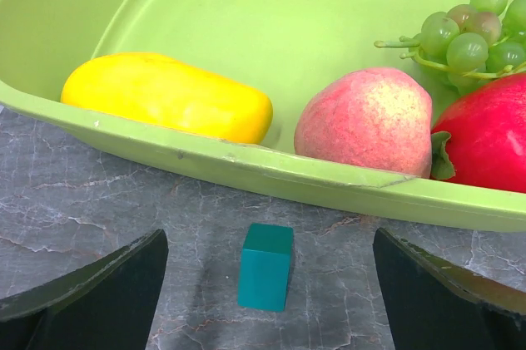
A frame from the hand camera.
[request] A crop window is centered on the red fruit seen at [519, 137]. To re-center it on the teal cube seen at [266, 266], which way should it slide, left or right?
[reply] left
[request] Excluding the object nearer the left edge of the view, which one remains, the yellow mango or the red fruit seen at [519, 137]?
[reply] the red fruit
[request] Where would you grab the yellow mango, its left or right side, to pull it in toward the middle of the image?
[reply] right
